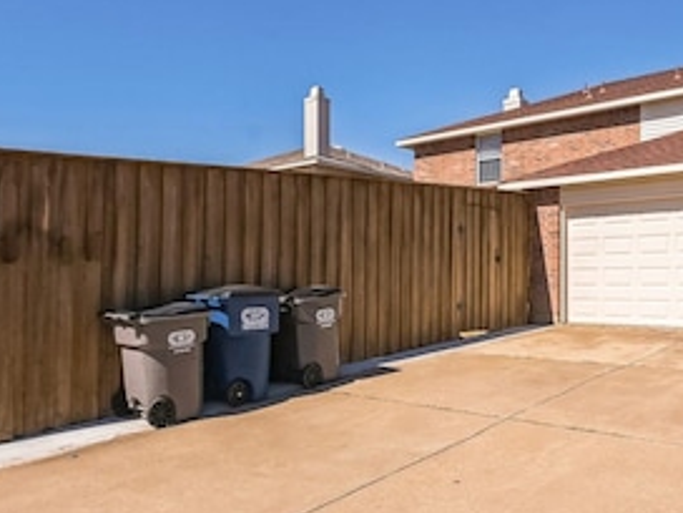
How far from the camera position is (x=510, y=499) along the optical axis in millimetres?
3608

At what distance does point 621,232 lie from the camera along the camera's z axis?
11.4 m

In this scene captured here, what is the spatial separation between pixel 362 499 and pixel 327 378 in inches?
130

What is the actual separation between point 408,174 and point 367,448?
21.2 metres

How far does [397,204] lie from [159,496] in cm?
587

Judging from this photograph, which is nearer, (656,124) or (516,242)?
(516,242)

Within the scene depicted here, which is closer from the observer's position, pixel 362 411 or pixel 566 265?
pixel 362 411

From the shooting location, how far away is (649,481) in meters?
3.80

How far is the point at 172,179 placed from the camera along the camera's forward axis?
6.30m

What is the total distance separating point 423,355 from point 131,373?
4.20 metres

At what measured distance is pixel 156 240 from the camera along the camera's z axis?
6.16 meters

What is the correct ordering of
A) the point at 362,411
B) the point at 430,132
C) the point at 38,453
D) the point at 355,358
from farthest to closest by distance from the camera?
1. the point at 430,132
2. the point at 355,358
3. the point at 362,411
4. the point at 38,453

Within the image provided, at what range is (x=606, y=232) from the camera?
11.6 m

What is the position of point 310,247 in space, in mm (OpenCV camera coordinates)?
(-372, -97, 7729)

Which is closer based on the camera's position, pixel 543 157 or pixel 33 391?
pixel 33 391

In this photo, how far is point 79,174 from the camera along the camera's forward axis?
5631 mm

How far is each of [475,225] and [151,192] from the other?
5.96m

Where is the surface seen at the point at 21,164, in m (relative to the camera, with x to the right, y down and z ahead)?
(-2.60, -0.74, 5.31)

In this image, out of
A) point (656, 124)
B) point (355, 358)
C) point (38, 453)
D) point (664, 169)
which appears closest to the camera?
point (38, 453)

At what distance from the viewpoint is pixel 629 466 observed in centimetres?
407

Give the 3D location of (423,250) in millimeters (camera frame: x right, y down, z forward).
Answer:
(1182, -82, 9434)

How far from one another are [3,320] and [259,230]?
2.77 metres

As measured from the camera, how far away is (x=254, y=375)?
20.2 feet
